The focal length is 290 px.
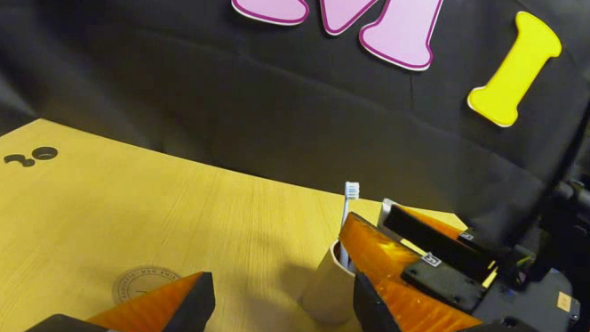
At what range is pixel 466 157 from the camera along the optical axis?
566 mm

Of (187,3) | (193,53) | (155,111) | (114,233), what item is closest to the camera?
(114,233)

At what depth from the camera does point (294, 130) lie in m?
0.51

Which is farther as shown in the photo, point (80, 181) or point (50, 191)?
point (80, 181)

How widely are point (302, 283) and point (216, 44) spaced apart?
42.3 cm

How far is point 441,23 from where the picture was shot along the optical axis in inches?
15.63

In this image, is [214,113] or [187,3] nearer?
[187,3]

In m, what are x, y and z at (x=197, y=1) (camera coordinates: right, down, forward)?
(-0.150, -0.287, 0.352)

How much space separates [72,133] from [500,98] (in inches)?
36.77

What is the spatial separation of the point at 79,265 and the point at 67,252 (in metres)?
0.03

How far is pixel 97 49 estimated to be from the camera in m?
0.38

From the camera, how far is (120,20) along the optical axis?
35.1 cm

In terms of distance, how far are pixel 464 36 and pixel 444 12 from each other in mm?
67

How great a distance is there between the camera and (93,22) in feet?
1.12

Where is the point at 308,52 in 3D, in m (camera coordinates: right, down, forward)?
(0.023, -0.206, 0.422)

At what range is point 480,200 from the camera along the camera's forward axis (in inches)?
25.41

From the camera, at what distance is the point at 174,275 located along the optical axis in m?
0.29

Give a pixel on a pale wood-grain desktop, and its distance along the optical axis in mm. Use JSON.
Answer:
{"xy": [93, 227], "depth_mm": 296}
